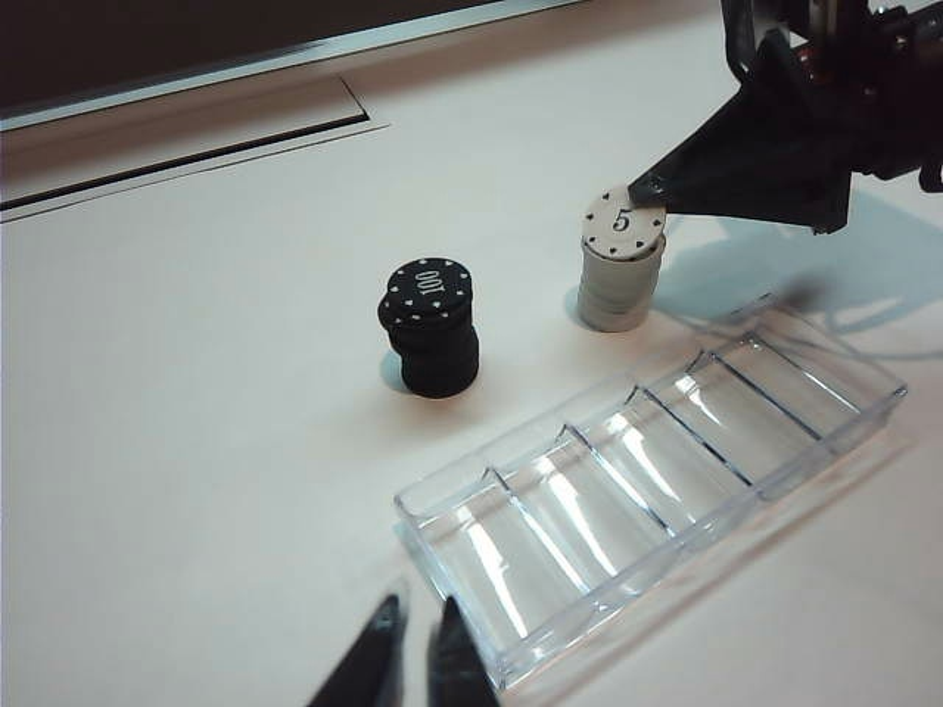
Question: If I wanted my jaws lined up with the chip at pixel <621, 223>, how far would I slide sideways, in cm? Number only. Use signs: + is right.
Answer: +7.2

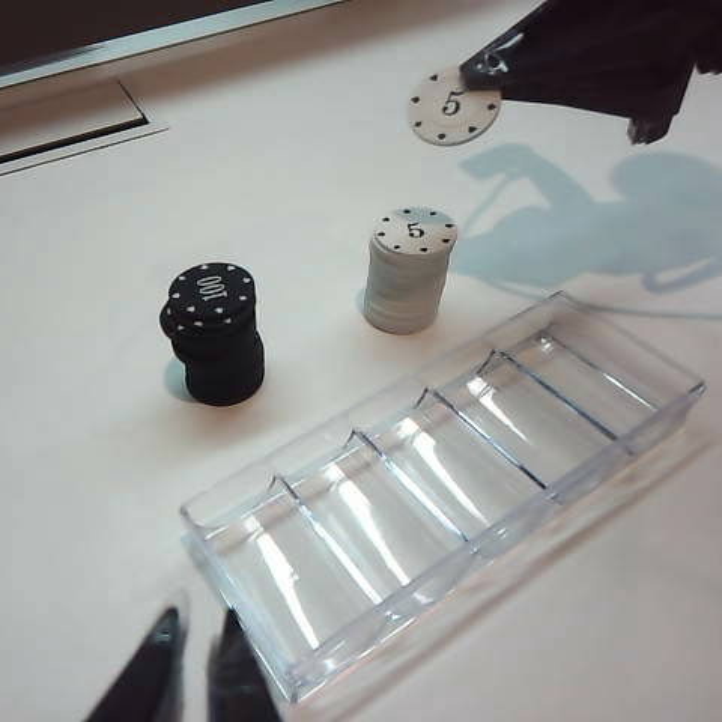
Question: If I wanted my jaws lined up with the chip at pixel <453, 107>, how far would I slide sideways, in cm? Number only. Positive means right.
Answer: +8.5

